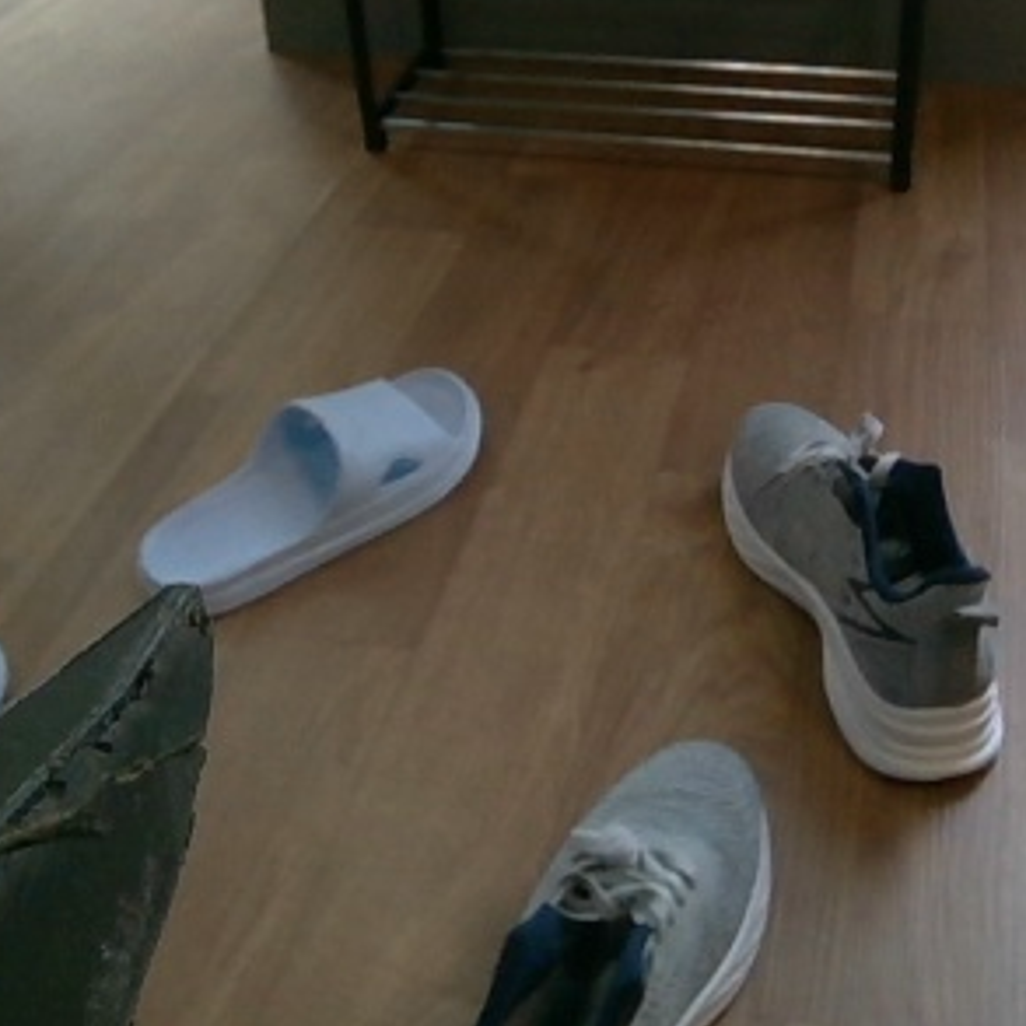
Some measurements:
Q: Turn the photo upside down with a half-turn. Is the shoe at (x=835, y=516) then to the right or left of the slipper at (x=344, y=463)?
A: Left.
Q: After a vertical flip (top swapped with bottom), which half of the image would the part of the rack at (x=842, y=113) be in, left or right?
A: Right.
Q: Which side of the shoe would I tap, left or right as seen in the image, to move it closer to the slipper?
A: Right.
